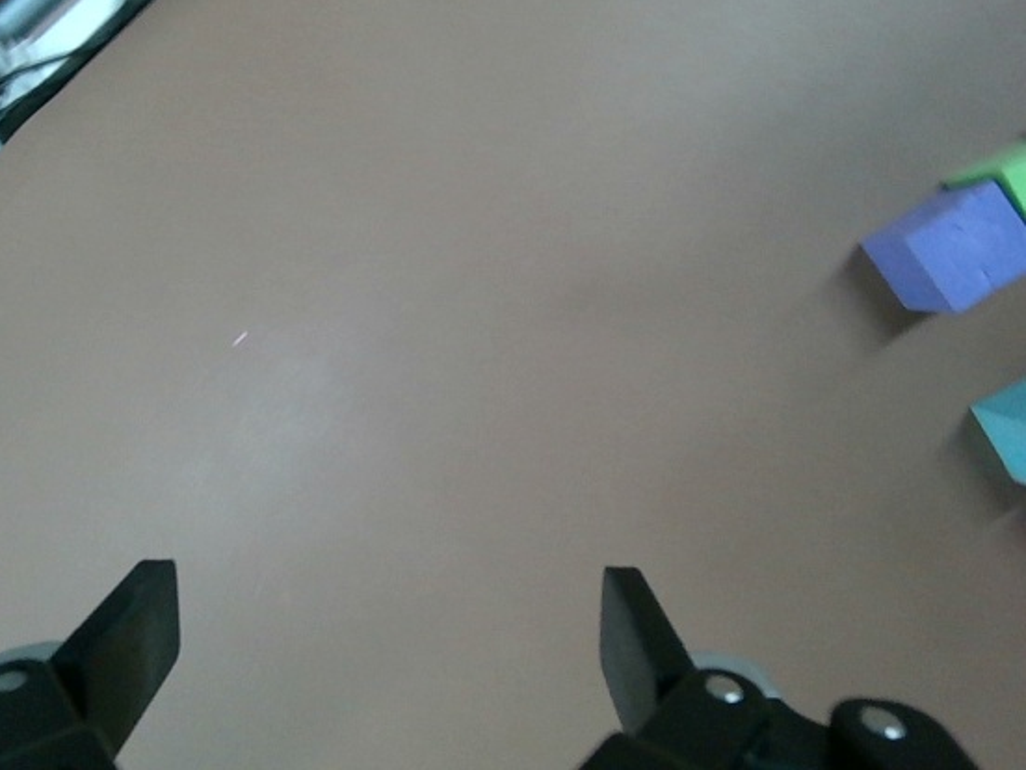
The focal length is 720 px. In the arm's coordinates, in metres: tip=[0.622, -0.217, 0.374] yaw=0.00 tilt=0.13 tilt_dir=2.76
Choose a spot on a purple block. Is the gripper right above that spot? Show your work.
Purple block: pixel (954, 250)
Going straight down, the gripper lands at: (484, 392)
Gap right in the image ≈ 0.297 m
Gap up in the image ≈ 0.095 m
Image right, in the arm's axes = (cos(yaw), sin(yaw)) = (cos(0.00), sin(0.00)) = (1.000, 0.000)
Image up, in the arm's axes = (-sin(yaw), cos(yaw)) = (0.000, 1.000)
Move = gap right × image right + gap up × image up = 0.297 × (1.000, 0.000) + 0.095 × (0.000, 1.000) = (0.297, 0.095) m
Target = tip + move = (0.622, -0.217) + (0.297, 0.095) = (0.919, -0.122) m
Length of the move = √(0.297² + 0.095²) = 0.312 m
Lined up (within 0.02 m)? 0.312 ≥ 0.02, so no
